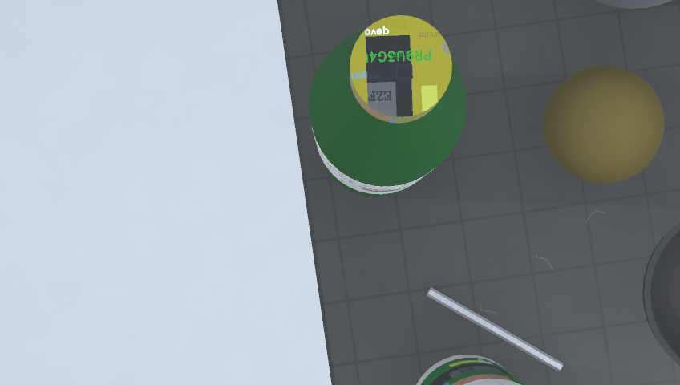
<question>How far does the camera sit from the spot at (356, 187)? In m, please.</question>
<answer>0.480 metres</answer>
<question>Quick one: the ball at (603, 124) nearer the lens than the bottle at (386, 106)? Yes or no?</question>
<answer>no</answer>
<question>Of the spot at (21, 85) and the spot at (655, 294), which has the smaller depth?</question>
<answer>the spot at (655, 294)</answer>
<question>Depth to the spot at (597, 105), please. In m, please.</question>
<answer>0.492 metres</answer>
